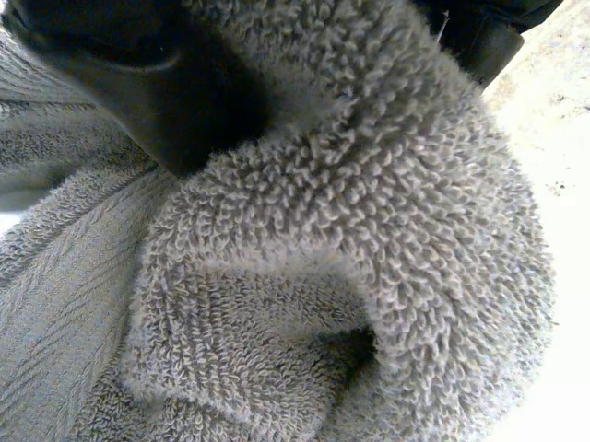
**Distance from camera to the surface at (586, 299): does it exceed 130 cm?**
no

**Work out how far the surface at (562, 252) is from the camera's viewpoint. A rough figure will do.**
57 cm

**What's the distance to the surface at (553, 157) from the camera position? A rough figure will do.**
57 cm

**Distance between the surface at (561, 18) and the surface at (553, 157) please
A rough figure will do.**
20 cm

